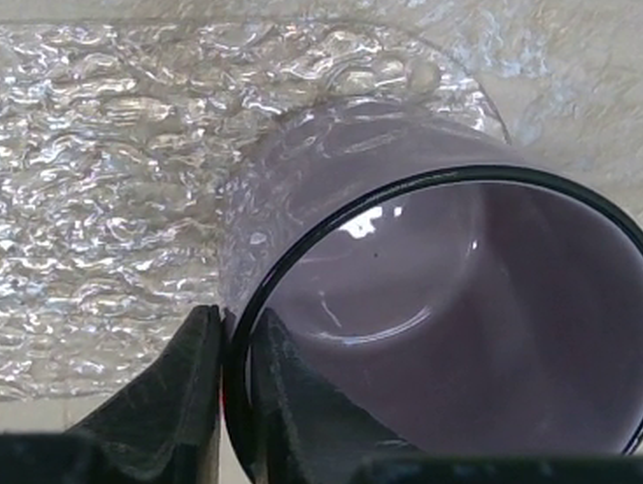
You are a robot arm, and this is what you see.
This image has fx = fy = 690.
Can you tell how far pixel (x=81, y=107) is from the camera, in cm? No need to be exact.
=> About 19 cm.
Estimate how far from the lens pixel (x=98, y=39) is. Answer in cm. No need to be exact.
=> About 18 cm.
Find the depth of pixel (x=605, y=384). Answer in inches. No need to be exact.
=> About 6 in.
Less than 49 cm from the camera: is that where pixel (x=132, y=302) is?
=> Yes.
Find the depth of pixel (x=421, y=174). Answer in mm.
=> About 119 mm.
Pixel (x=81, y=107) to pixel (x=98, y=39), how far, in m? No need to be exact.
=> About 0.02 m.
